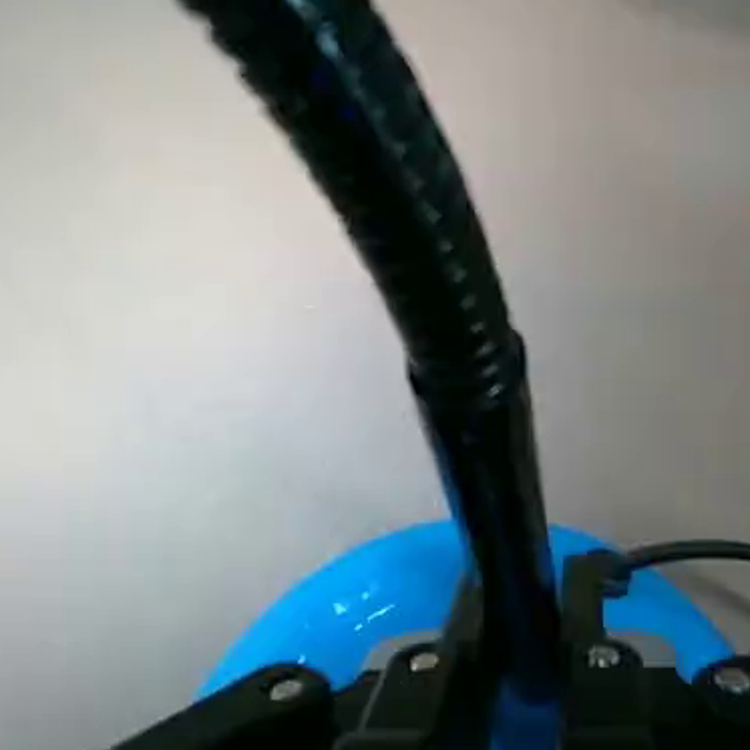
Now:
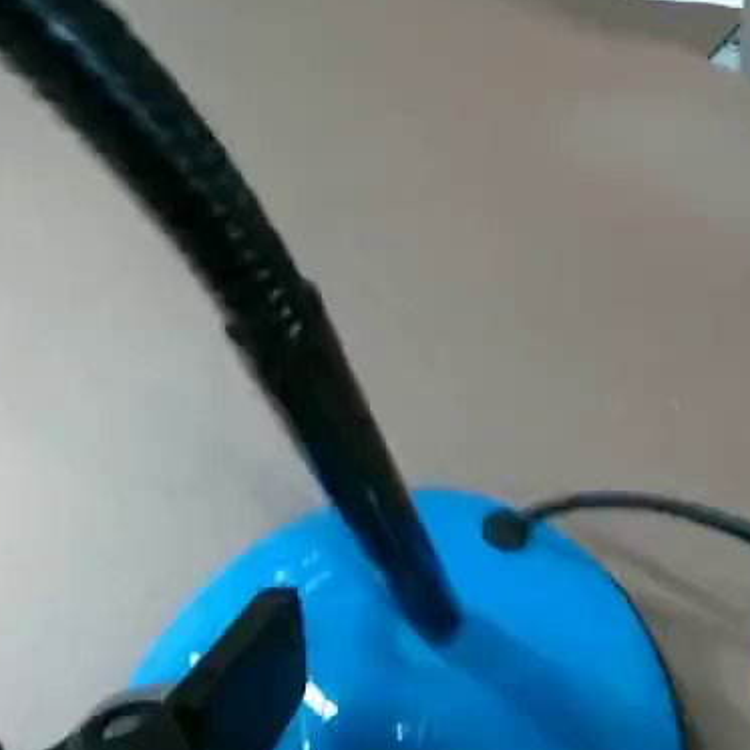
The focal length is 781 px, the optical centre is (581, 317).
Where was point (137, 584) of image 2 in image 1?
[201, 610]
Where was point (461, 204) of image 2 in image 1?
[537, 206]
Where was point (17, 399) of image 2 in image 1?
[73, 402]
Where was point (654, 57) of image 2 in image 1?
[739, 52]
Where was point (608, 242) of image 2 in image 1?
[696, 252]
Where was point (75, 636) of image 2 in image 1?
[136, 664]
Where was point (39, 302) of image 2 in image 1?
[94, 299]
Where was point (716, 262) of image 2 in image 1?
out of view
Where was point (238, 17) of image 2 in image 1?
hidden
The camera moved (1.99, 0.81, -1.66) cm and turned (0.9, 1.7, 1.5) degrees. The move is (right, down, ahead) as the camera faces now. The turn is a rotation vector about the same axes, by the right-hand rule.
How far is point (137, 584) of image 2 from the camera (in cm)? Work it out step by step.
Match in image 1: (201, 610)
Lens distortion: small
Without the rotation = (201, 610) rotated by (-0.9, -1.7, -1.5) degrees = (178, 639)
Shift in y = 639 - 584 = 55 px
Pixels from centre = 639 - 317 = 322 px
Depth = (focal length × move down - pixels from centre × move ahead) / shift = (781 × 0.81 - 322 × (-1.66)) / 55 = (632.61 - (-534.52)) / 55 = 1167.13 / 55 = 21.2 cm
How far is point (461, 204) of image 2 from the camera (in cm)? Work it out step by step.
Match in image 1: (537, 206)
Lens distortion: small
Without the rotation = (537, 206) rotated by (-0.9, -1.7, -1.5) degrees = (511, 220)
Shift in x = 511 - 461 = 50 px
Pixels from centre = 511 - 581 = -70 px
Depth = (focal length × move right - pixels from centre × move ahead) / shift = (781 × 1.99 - (-70) × (-1.66)) / 50 = (1554.19 - 116.2) / 50 = 1437.99 / 50 = 28.8 cm
